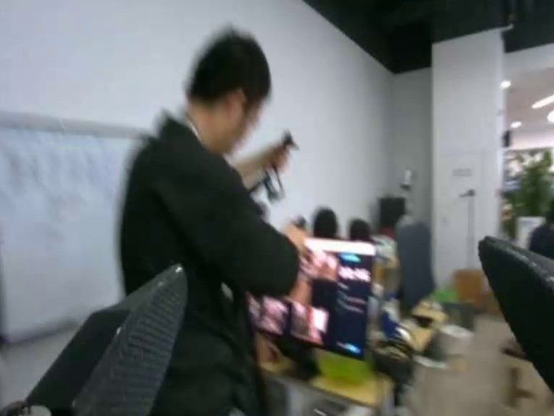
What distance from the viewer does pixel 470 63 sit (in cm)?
462.8

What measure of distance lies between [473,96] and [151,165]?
4.956 m

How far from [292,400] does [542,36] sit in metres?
5.006

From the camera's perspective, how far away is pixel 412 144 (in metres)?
5.277

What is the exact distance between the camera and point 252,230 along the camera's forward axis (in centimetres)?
74.7

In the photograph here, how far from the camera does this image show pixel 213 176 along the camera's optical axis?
2.433ft

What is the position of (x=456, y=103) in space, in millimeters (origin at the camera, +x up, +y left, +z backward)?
(1079, -2475, -4760)

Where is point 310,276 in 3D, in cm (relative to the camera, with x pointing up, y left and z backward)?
(-21.4, -14.1, -146.7)

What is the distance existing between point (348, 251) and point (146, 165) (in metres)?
0.865

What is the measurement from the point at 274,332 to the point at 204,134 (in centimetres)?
92.8

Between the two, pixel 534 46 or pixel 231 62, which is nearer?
pixel 231 62

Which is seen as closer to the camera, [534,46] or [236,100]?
[236,100]

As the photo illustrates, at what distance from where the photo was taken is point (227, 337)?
2.727ft

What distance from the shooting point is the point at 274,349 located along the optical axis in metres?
1.611

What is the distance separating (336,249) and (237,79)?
775 mm

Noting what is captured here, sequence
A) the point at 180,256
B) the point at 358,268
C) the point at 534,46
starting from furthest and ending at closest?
the point at 534,46 > the point at 358,268 > the point at 180,256

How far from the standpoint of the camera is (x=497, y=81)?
4476 mm

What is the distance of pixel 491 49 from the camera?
449.5cm

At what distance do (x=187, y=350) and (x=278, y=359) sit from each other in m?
0.894

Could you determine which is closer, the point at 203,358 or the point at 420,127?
the point at 203,358

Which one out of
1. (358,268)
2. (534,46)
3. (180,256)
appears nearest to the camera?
(180,256)

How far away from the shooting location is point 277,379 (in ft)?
4.955

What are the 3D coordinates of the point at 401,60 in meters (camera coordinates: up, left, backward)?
(1.688, -1.909, -5.348)
